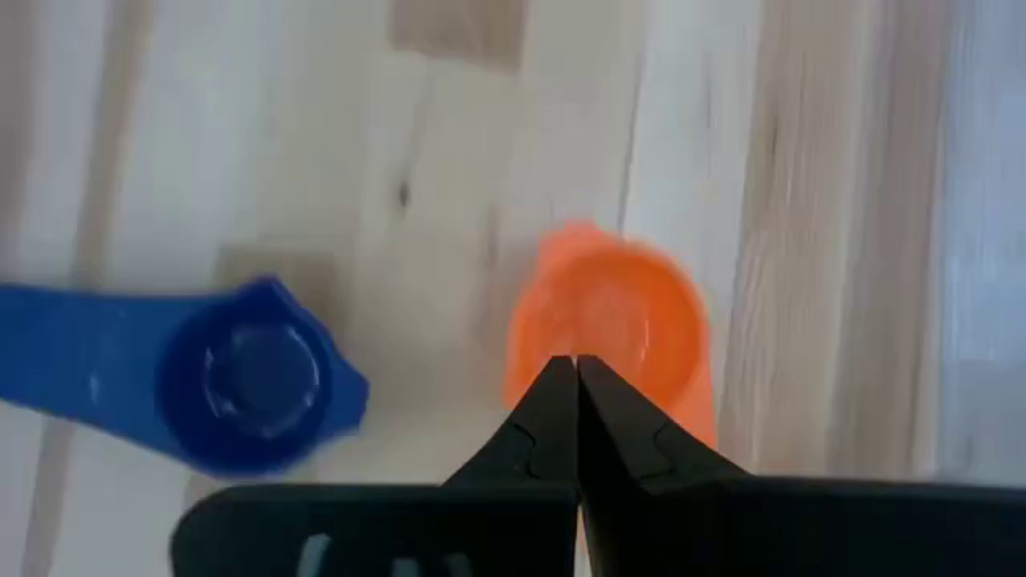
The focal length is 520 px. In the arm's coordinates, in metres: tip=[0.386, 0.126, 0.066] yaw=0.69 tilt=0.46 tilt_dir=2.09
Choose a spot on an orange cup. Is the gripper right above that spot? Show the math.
Orange cup: at (609, 334)
Going straight down, the gripper lands at: (531, 363)
Offset right in the picture ~ 0.027 m
Offset up in the picture ~ 0.010 m
Picture right, in the arm's axes = (cos(yaw), sin(yaw)) = (cos(0.69), sin(0.69)) = (0.771, 0.637)
Picture up, in the arm's axes = (-sin(yaw), cos(yaw)) = (-0.637, 0.771)
Move = offset right * picture right + offset up * picture up = 0.027 * (0.771, 0.637) + 0.010 * (-0.637, 0.771) = (0.014, 0.025) m
Target = tip + move = (0.386, 0.126) + (0.014, 0.025) = (0.400, 0.151) m
Length of the move = sqrt(0.014**2 + 0.025**2) = 0.029 m
Lined up (within 0.02 m)? 0.029 >= 0.02, so no
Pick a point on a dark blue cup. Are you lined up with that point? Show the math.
Dark blue cup: at (241, 382)
Going straight down, the gripper lands at: (531, 363)
Offset right in the picture ~ -0.092 m
Offset up in the picture ~ -0.005 m
Picture right, in the arm's axes = (cos(yaw), sin(yaw)) = (cos(0.69), sin(0.69)) = (0.771, 0.637)
Picture up, in the arm's axes = (-sin(yaw), cos(yaw)) = (-0.637, 0.771)
Move = offset right * picture right + offset up * picture up = -0.092 * (0.771, 0.637) + (-0.005) * (-0.637, 0.771) = (-0.068, -0.062) m
Target = tip + move = (0.386, 0.126) + (-0.068, -0.062) = (0.318, 0.064) m
Length of the move = sqrt((-0.068)**2 + (-0.062)**2) = 0.092 m
Lined up (within 0.02 m)? 0.092 >= 0.02, so no
